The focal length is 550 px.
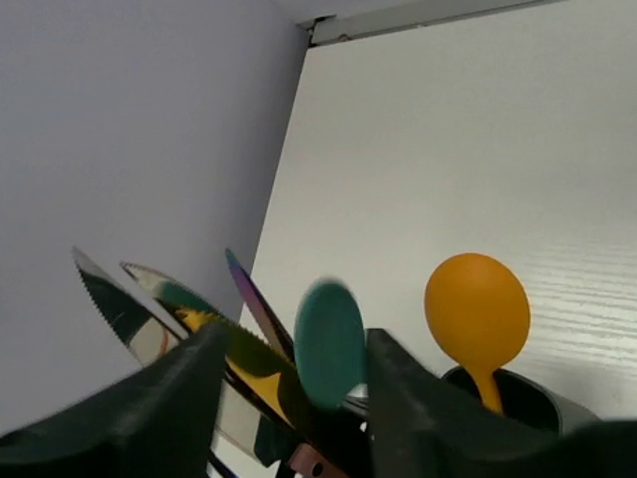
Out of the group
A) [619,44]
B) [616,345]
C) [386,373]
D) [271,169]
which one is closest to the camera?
[386,373]

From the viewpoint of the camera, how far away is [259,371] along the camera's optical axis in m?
0.189

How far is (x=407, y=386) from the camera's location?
97 millimetres

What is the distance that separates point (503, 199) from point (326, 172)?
0.471ft

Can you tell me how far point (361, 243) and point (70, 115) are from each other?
21.5cm

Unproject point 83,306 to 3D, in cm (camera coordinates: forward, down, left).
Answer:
(38.2, 4.8, 16.7)

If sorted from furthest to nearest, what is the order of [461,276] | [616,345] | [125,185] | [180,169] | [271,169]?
[271,169], [180,169], [125,185], [616,345], [461,276]

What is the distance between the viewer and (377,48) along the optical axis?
1.434ft

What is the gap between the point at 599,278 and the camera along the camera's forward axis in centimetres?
28.9

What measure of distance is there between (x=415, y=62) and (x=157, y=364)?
353mm

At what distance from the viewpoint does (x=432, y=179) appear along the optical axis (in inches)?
14.54

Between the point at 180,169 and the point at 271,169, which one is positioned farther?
the point at 271,169

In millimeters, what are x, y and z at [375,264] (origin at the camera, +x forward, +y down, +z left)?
(374, 18, -39)

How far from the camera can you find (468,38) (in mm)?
389

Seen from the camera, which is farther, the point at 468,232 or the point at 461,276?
the point at 468,232

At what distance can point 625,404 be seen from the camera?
0.863ft

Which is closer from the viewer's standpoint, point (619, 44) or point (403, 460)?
point (403, 460)

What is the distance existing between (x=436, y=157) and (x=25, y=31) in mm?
273

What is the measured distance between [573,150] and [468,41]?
118 millimetres

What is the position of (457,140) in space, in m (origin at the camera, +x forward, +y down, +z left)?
(0.368, -0.065, -0.092)

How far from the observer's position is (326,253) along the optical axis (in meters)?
0.403

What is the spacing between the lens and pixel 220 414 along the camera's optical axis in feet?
0.604

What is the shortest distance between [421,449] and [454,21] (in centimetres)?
38.5
